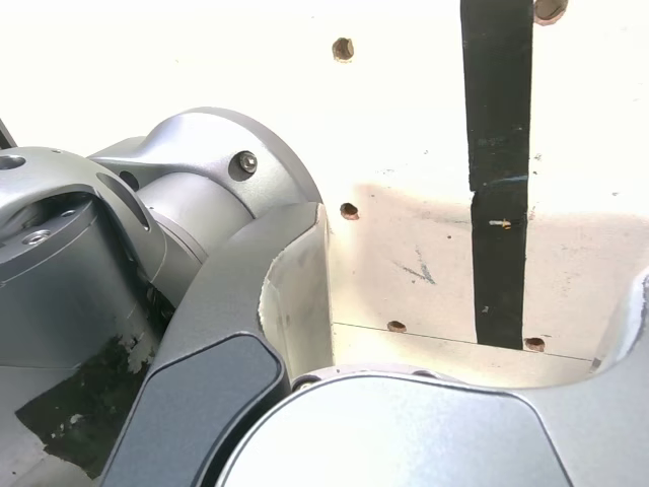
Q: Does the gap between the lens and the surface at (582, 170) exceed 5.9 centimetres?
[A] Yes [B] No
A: [A]
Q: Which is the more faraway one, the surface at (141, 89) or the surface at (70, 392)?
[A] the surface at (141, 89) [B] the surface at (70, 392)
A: [A]
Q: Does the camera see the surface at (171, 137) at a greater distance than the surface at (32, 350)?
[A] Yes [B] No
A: [A]
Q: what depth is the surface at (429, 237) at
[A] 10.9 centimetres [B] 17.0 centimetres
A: [B]
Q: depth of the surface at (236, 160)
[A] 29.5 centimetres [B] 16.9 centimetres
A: [B]
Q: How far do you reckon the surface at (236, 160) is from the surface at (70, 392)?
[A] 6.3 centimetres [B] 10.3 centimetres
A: [B]
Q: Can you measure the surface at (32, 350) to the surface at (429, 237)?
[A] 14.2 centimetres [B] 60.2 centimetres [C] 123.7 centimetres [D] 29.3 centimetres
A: [A]
